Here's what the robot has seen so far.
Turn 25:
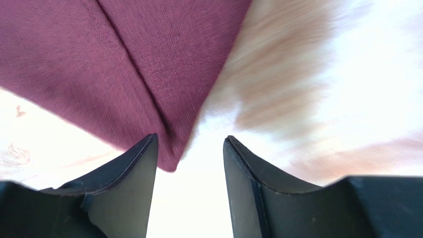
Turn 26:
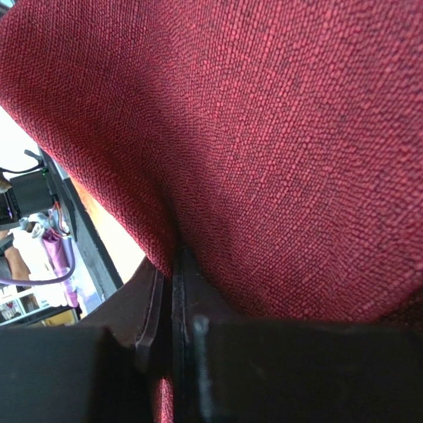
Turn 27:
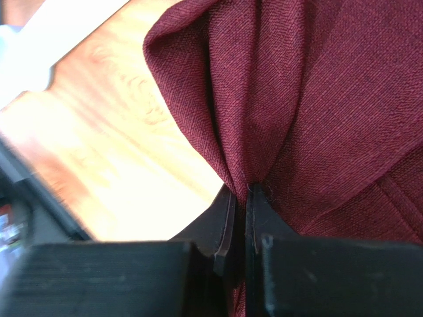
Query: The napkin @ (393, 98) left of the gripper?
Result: no
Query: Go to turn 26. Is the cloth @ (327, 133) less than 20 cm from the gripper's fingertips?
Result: yes
